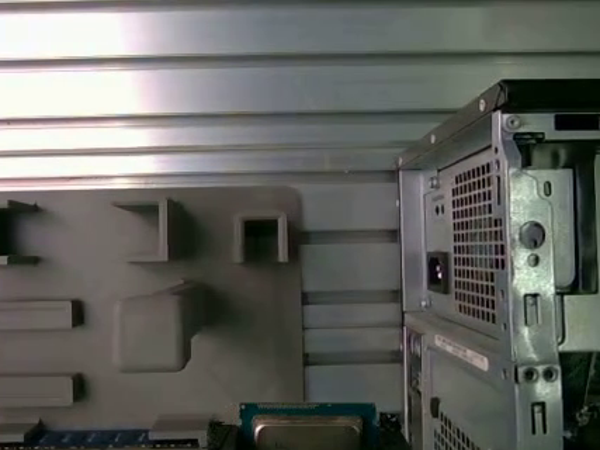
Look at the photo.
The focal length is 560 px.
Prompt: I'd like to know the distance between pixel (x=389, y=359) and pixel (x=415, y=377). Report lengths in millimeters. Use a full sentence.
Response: The real-world distance between pixel (x=389, y=359) and pixel (x=415, y=377) is approximately 33 mm.

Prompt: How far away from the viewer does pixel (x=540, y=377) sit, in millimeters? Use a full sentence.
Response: From the viewpoint of this photo, pixel (x=540, y=377) is 198 mm away.

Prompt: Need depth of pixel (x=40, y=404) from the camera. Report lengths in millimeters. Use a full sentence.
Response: Pixel (x=40, y=404) is at a depth of 337 mm.

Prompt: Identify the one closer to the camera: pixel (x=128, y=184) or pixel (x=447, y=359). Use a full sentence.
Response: Comparing how far pixel (x=128, y=184) and pixel (x=447, y=359) are from the camera, the nearer is pixel (x=447, y=359).

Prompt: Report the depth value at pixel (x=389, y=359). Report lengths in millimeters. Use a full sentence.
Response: Along the camera's viewing axis, pixel (x=389, y=359) is 368 mm out.

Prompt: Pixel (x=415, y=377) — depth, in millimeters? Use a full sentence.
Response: The depth of pixel (x=415, y=377) is 337 mm.

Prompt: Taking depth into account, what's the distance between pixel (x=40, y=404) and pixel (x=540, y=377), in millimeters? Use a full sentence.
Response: distance from pixel (x=40, y=404) to pixel (x=540, y=377) is roughly 289 mm

